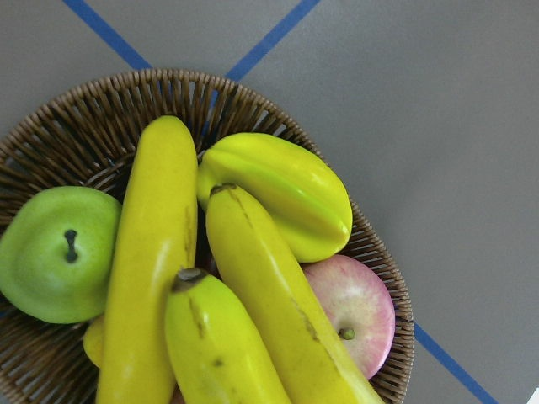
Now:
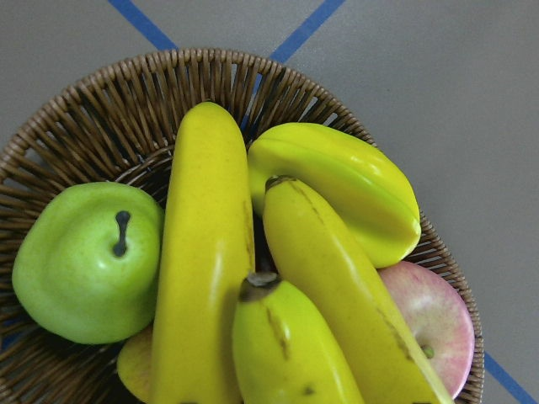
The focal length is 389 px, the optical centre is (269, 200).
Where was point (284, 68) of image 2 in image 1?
[236, 85]
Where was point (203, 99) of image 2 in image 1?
[166, 112]
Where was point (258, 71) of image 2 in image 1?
[214, 88]
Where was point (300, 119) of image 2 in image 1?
[253, 129]
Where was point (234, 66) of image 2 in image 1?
[192, 83]
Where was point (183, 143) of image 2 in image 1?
[139, 155]
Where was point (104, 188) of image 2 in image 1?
[69, 196]
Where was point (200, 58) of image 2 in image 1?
[161, 77]
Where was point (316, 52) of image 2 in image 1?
[276, 64]
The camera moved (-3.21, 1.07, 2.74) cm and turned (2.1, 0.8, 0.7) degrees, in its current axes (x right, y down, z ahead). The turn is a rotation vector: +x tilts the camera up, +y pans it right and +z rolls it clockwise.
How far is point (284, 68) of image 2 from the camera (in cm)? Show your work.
Same point in image 1: (236, 85)
Lens distortion: small
With the camera's turn undone = (236, 85) rotated by (-2.1, -0.8, -0.7) degrees = (230, 101)
Shift in x = 230 - 284 = -54 px
Pixels from centre = 230 - 269 = -39 px
Depth = (focal length * move right - pixels from centre * move ahead) / shift = (389 * (-3.21) - (-39) * 2.74) / (-54) = (-1248.69 - (-106.86)) / (-54) = -1141.83 / (-54) = 21.1 cm
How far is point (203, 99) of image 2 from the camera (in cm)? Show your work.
Same point in image 1: (166, 112)
Lens distortion: small
With the camera's turn undone = (166, 112) rotated by (-2.1, -0.8, -0.7) degrees = (160, 128)
Shift in x = 160 - 203 = -43 px
Pixels from centre = 160 - 269 = -109 px
Depth = (focal length * move right - pixels from centre * move ahead) / shift = (389 * (-3.21) - (-109) * 2.74) / (-43) = (-1248.69 - (-298.66)) / (-43) = -950.03 / (-43) = 22.1 cm
